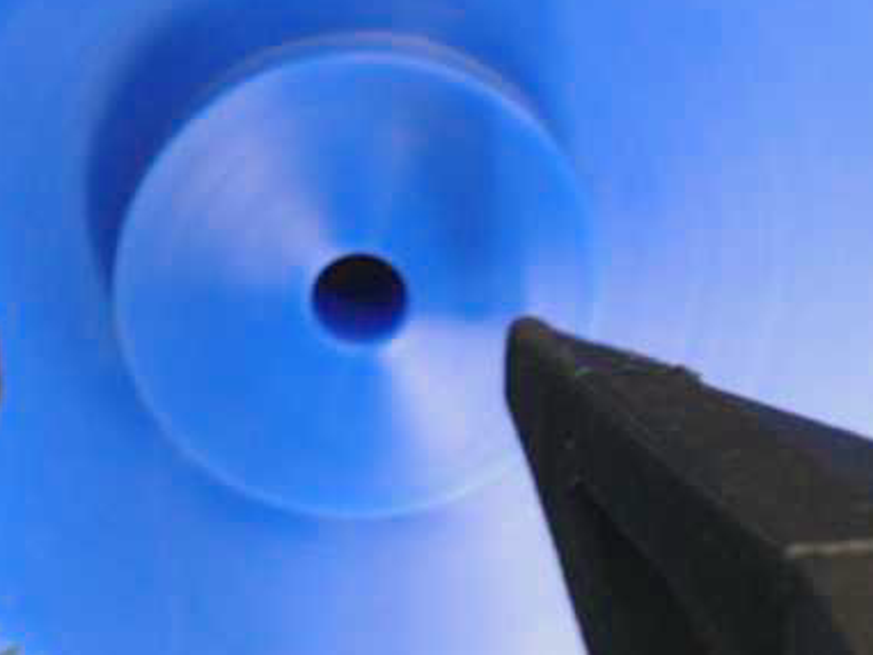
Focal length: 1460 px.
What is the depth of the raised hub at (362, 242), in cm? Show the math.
Actual span ≈ 6.3 cm
Opposite edges: (247, 493), (450, 54)
Span in pixels = √((450 − 247)² + (493 − 54)²) = 484 px
Depth = focal length × actual span / span in pixels = 1460 × 6.3 / 484 = 19.0 cm
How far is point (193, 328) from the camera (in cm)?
18.6
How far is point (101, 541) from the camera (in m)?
0.206
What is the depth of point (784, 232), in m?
0.190
